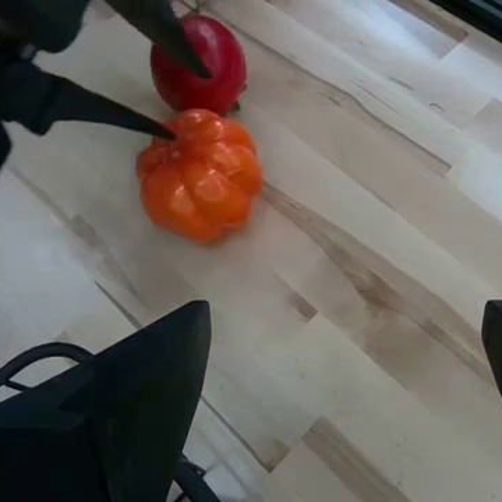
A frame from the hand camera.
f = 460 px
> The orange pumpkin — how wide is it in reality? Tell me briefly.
It's about 0.074 m across.
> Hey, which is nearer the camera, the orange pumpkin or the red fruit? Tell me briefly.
The orange pumpkin, it seems.
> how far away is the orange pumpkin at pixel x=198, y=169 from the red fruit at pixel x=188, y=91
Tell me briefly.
approx 0.084 m
